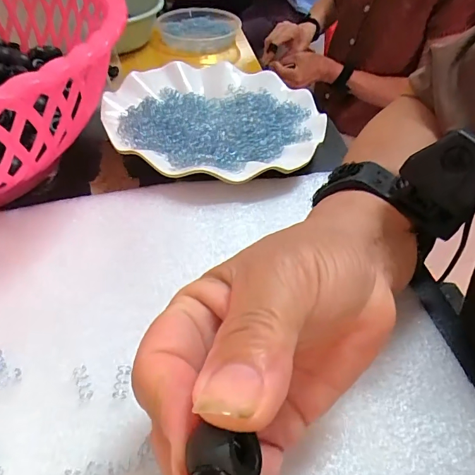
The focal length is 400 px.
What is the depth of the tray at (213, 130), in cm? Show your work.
Edge pixels: (100, 111), (326, 131)
True size ≈ 19.7 cm
Apparent size = √((326 - 100)² + (131 - 111)²) = 227 px
Distance from the camera = focal length · true size / apparent size = 400 · 19.7 / 227 = 34.7 cm
